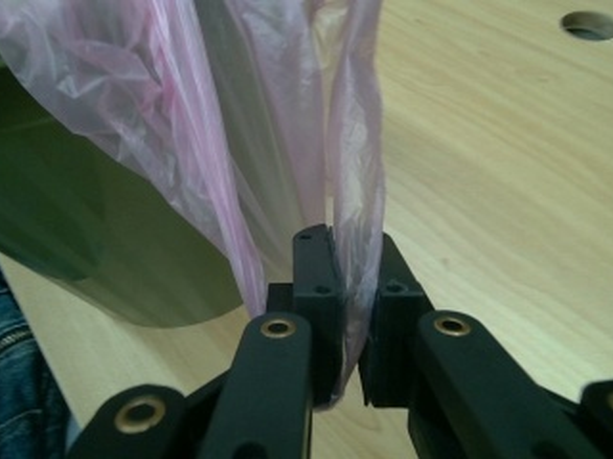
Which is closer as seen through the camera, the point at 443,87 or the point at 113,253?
the point at 113,253

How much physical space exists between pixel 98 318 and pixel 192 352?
68 millimetres

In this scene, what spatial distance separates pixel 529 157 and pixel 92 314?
31.9 cm

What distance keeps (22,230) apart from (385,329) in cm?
15.2

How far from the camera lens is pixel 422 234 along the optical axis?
27.4 centimetres

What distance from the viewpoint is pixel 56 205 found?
0.504 feet

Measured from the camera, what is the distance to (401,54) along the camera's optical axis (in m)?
0.382

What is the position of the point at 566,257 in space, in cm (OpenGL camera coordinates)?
(16.1, -1.7, -25.7)

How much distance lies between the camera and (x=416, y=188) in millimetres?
295

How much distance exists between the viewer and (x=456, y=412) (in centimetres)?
5.5

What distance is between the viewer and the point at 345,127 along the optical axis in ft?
0.321

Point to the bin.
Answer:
(43,180)

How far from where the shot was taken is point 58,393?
25.9 cm

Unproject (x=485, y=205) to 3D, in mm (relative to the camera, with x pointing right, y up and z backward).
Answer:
(122, 16, -283)

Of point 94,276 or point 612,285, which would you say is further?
point 612,285

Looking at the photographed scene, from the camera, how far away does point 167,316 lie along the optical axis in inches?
9.39

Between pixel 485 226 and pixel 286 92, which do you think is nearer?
pixel 286 92

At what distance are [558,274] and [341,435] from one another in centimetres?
16.0
